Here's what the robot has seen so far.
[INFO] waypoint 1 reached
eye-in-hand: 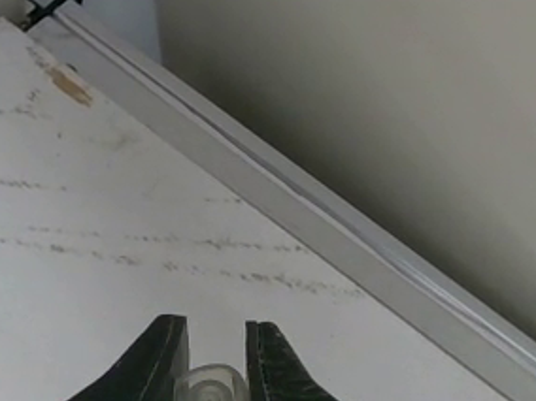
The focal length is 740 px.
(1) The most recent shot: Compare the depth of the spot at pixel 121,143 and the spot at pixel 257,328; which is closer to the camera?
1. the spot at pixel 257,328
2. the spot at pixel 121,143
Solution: 1
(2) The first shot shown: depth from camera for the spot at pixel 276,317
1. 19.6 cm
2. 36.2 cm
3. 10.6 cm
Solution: 2
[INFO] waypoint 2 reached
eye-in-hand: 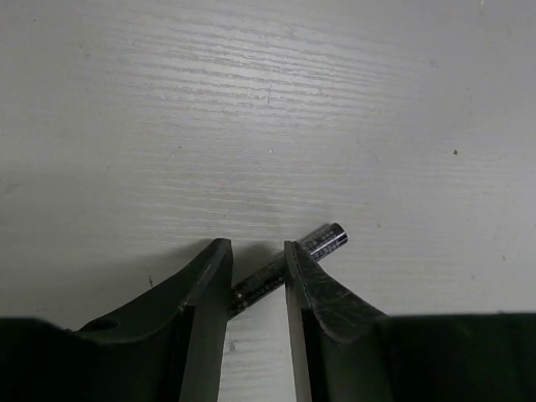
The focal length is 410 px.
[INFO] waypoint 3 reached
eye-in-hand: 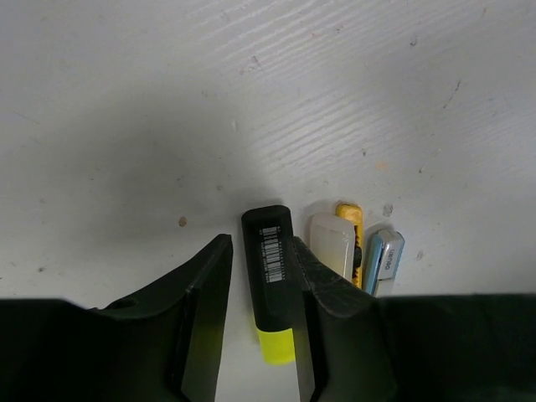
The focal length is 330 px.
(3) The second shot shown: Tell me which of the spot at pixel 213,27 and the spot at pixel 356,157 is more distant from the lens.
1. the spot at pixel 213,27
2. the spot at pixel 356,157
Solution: 2
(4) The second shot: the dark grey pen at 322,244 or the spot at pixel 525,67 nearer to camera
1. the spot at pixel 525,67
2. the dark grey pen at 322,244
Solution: 2
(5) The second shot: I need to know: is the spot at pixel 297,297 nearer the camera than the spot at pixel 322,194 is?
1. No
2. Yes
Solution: 2
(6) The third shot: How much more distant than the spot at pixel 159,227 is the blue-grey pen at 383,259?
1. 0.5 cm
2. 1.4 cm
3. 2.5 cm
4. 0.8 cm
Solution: 3
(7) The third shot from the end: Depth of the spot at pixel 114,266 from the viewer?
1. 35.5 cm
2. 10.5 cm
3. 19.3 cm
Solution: 1
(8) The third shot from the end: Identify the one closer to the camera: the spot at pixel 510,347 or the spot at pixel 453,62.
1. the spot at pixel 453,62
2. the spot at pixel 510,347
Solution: 1
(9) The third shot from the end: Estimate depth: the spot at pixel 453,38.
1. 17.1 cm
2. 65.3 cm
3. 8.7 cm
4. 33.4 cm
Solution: 4
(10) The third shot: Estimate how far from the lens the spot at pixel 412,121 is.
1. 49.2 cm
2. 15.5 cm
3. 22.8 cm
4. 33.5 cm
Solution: 2
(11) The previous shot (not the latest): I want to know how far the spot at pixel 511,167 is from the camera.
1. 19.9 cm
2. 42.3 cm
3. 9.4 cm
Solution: 1
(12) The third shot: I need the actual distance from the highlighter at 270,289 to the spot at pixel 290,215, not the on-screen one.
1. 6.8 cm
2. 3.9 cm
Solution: 2
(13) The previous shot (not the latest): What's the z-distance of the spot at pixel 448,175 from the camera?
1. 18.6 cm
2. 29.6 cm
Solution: 1
